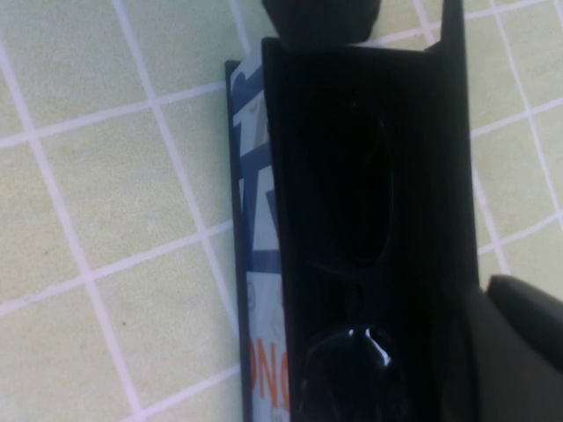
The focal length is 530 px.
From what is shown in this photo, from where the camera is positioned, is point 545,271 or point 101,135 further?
point 545,271

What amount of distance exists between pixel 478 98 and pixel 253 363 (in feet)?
0.457

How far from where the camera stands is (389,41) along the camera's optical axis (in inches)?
8.27

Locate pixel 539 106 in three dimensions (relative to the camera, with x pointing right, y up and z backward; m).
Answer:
(0.112, 0.050, -0.232)

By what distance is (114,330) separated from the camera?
174mm

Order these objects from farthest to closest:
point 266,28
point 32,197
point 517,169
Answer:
point 517,169 → point 266,28 → point 32,197

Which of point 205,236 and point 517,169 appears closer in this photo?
point 205,236

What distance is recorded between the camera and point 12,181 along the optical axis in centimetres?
16.6

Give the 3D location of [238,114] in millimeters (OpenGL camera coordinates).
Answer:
(-14, 37, -185)

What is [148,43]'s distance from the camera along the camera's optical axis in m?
0.185

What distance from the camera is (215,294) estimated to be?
0.186 m

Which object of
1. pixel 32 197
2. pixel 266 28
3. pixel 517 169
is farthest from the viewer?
pixel 517 169

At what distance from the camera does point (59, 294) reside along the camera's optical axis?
0.169 metres

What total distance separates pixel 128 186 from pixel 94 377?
62mm

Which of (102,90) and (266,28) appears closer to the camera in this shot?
(102,90)

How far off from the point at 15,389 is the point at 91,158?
0.075 m

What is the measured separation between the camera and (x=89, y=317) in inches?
6.74

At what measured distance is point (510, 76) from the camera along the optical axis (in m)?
0.227

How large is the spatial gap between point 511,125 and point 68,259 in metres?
0.181

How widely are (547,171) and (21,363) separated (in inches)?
8.45

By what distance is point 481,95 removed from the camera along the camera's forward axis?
0.221 meters

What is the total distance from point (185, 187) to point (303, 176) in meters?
0.046

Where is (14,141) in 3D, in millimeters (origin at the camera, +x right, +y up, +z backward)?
(-82, 25, -167)
